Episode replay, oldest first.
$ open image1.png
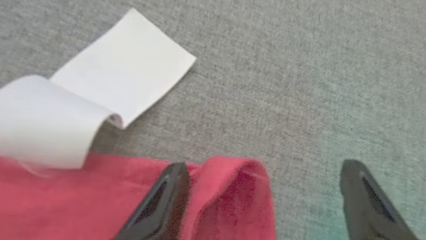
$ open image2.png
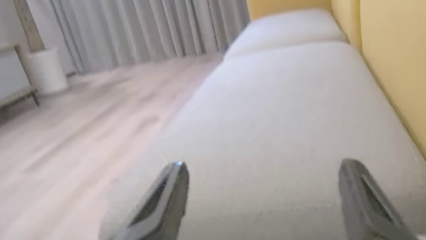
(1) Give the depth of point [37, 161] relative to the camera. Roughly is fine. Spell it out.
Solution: one hundred ninety-four centimetres
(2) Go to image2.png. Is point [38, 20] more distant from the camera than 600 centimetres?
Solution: no
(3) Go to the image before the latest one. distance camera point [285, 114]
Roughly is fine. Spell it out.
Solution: twelve centimetres
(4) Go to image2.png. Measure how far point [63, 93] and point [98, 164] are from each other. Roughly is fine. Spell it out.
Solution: one hundred eighty-two centimetres
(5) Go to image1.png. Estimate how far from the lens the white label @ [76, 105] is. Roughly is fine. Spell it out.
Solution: ten centimetres
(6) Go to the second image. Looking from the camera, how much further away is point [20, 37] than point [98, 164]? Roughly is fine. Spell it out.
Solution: one hundred seventy centimetres
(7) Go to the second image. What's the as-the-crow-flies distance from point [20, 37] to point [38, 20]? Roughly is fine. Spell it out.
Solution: thirty-one centimetres
